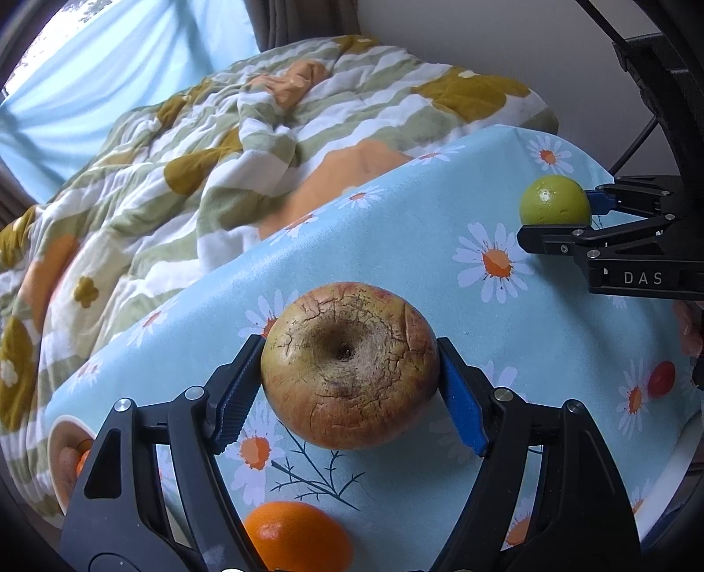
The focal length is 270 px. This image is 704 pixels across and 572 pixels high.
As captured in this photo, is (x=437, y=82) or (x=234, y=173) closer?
(x=234, y=173)

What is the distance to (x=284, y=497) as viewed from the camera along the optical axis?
4.40 inches

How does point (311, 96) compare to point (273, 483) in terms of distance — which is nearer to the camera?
point (273, 483)

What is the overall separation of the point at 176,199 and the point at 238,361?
0.497 metres

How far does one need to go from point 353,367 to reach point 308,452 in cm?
8.2

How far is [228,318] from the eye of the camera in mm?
162

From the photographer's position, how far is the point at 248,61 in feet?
2.425

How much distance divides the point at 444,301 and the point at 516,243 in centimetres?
7.4

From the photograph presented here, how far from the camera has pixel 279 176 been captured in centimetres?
41.7

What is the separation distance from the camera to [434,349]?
0.097 m

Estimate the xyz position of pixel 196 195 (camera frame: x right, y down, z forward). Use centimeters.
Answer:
(-29.7, -14.4, 45.2)

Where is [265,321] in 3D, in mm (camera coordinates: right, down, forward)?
(-52, 32, 159)

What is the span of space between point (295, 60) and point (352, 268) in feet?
2.902

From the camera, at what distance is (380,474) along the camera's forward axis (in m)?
0.116

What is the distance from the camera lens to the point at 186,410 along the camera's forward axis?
6.1 cm

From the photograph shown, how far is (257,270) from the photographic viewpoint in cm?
17.5

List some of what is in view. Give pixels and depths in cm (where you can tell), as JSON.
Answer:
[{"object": "wrinkled apple", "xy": [349, 365], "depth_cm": 8.8}, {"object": "orange", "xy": [297, 537]}]
